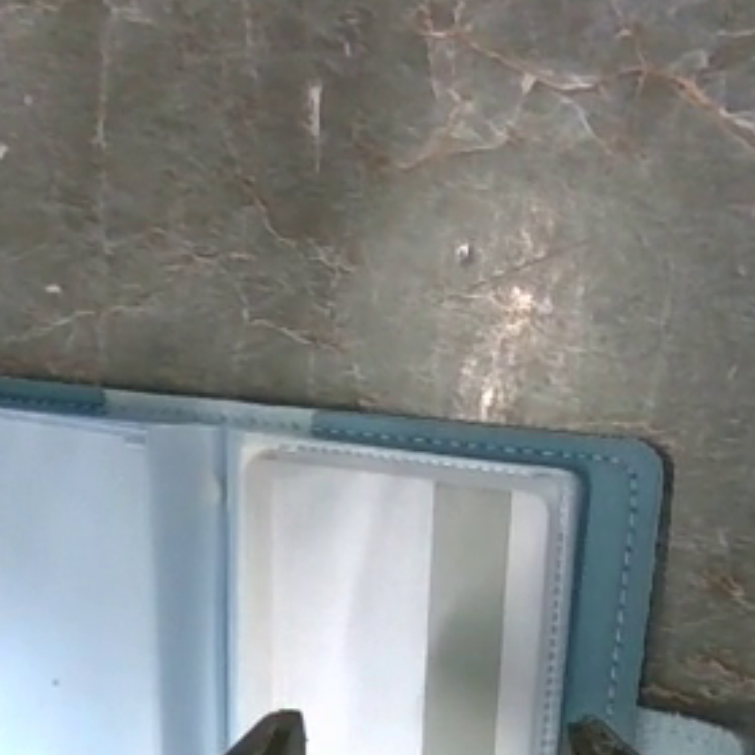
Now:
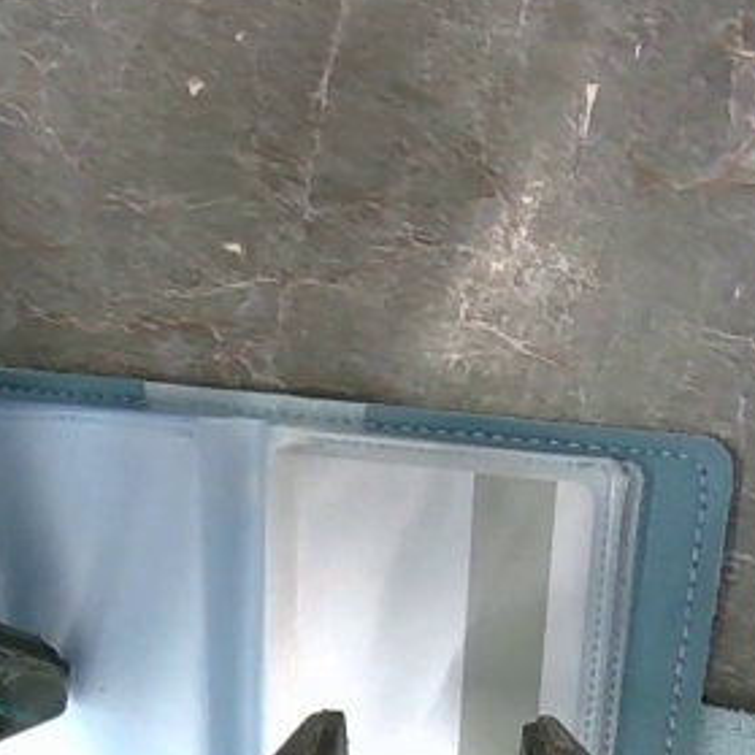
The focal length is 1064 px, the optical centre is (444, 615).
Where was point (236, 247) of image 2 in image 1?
[56, 288]
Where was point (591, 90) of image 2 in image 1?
[315, 93]
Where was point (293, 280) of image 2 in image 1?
[105, 309]
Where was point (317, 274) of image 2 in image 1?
[124, 301]
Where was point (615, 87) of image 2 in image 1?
[335, 86]
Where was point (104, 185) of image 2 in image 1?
out of view
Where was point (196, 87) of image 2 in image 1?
[1, 151]
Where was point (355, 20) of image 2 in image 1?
[116, 67]
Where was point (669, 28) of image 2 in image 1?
[370, 24]
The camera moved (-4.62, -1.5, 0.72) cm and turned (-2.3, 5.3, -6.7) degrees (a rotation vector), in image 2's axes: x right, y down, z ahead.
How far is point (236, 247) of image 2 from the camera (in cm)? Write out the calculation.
In image 1: (56, 288)
Lens distortion: small
Corrected for the turn = (56, 288) rotated by (2.3, -5.3, 6.7) degrees = (-20, 176)
Parallax in x = -20 - 236 = -256 px
Pixels from centre = -20 - 444 = -464 px
Depth = (focal length · move right - pixels from centre · move ahead) / parallax = (1064 · (-4.62) - (-464) · 0.72) / (-256) = (-4915.68 - (-334.08)) / (-256) = -4581.6 / (-256) = 17.9 cm
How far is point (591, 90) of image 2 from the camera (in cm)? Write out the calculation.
In image 1: (315, 93)
Lens distortion: small
Corrected for the turn = (315, 93) rotated by (2.3, -5.3, 6.7) degrees = (277, 14)
Parallax in x = 277 - 591 = -314 px
Pixels from centre = 277 - 444 = -167 px
Depth = (focal length · move right - pixels from centre · move ahead) / parallax = (1064 · (-4.62) - (-167) · 0.72) / (-314) = (-4915.68 - (-120.24)) / (-314) = -4795.44 / (-314) = 15.3 cm
